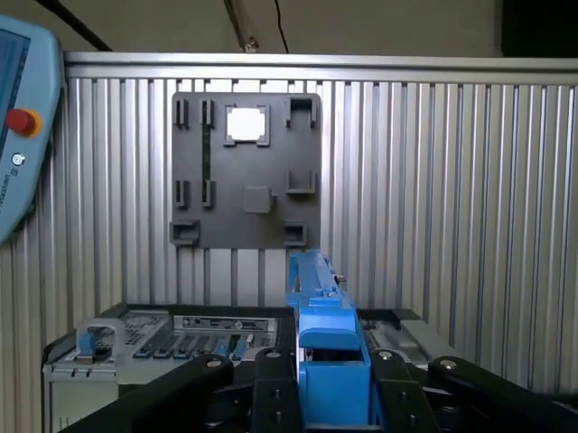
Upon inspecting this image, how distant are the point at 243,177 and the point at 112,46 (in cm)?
114.6

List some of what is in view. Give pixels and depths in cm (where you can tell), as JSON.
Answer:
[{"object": "blue teach pendant", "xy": [18, 118], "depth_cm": 45.0}, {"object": "disk", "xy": [318, 289]}]

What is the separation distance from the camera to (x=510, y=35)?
4.154 feet

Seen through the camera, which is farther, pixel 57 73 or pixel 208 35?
pixel 208 35

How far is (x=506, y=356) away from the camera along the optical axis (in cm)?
51.6

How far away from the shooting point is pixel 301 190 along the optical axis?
0.474m

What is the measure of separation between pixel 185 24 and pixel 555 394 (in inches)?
57.81

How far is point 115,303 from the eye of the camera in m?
0.500

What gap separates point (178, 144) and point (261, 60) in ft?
0.540

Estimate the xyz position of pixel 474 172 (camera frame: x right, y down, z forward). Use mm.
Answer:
(266, -70, 510)

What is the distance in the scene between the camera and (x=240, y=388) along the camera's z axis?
0.359 ft

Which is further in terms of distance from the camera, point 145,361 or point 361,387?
point 145,361

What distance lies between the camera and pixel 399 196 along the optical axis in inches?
20.07

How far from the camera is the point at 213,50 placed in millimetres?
1300

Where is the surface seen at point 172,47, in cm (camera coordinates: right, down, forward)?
(-42.7, -63.9, 130.0)

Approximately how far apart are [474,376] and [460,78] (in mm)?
507

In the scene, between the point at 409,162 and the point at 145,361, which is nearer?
the point at 145,361

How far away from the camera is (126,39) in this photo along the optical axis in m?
1.300
